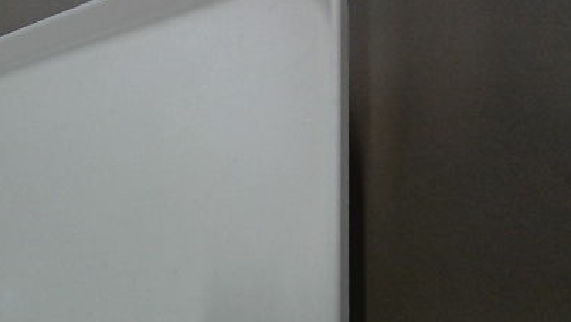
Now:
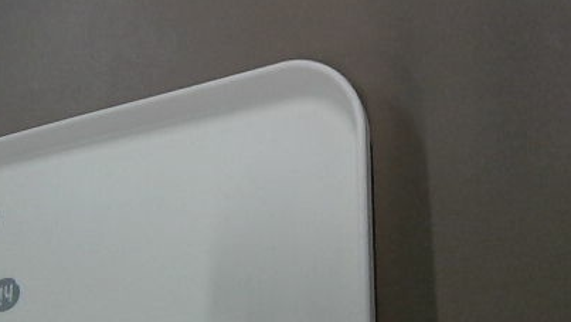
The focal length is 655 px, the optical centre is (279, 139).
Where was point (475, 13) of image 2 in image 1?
out of view
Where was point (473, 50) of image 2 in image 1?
out of view
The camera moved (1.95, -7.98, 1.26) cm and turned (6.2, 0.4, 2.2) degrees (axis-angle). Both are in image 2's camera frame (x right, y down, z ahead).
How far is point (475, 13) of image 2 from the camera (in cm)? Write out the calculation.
In image 1: out of view, so can't triangulate
Depth ≈ 23.6 cm
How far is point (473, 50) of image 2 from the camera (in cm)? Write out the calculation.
In image 1: out of view, so can't triangulate
Depth ≈ 23.2 cm
